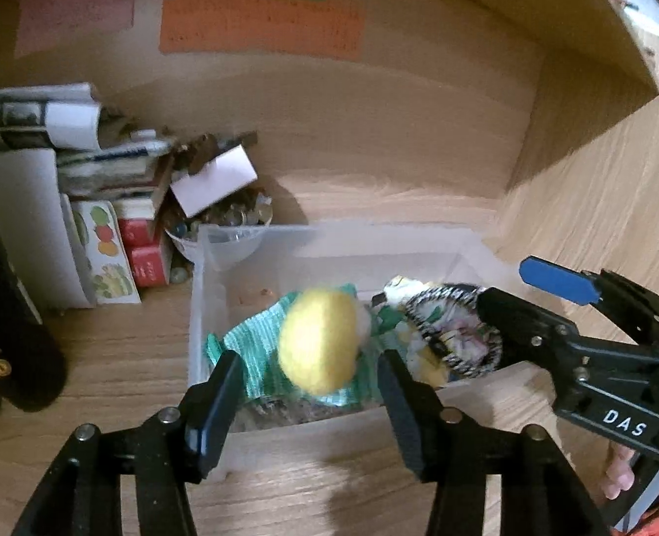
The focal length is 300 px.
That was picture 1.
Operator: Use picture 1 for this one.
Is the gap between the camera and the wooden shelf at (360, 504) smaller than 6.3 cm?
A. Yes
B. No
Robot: B. No
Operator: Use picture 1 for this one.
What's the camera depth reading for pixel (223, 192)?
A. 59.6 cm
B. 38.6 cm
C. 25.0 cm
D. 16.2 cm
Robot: C. 25.0 cm
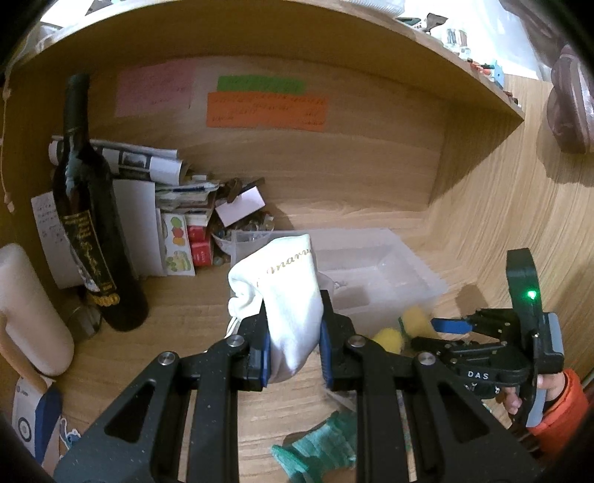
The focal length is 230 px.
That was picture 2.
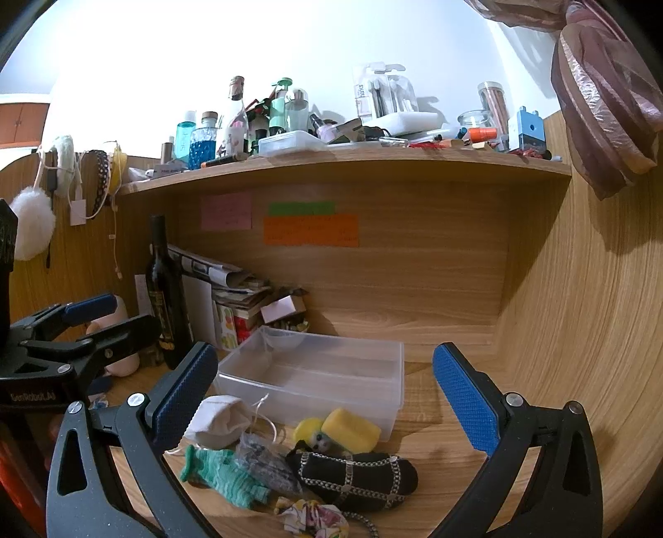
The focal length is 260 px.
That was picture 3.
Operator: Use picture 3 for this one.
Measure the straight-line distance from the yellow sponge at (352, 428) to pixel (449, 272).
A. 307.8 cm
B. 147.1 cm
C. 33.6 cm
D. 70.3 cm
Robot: C. 33.6 cm
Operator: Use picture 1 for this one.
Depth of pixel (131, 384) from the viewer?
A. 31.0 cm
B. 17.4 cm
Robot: B. 17.4 cm
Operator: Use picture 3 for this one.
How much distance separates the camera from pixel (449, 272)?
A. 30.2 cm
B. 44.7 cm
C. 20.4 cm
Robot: B. 44.7 cm
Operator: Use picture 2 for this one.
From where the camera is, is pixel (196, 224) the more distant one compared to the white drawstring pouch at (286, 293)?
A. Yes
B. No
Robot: A. Yes
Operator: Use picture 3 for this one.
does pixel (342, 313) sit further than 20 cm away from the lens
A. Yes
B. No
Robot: A. Yes
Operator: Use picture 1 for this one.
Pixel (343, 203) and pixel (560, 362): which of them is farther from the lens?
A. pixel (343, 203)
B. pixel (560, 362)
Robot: A. pixel (343, 203)
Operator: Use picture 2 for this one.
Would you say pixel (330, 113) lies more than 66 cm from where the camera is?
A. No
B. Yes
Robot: A. No
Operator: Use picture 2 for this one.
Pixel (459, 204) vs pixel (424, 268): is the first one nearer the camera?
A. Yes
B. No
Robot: B. No
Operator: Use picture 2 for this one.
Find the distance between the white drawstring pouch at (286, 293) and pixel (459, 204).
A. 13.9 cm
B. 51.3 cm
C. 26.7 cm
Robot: B. 51.3 cm
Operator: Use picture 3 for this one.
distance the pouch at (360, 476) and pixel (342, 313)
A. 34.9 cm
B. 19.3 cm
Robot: A. 34.9 cm
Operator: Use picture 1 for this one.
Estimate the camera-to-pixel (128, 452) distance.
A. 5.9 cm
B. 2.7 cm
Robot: A. 5.9 cm
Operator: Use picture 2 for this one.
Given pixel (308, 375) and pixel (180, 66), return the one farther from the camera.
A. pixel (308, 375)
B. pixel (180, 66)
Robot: B. pixel (180, 66)
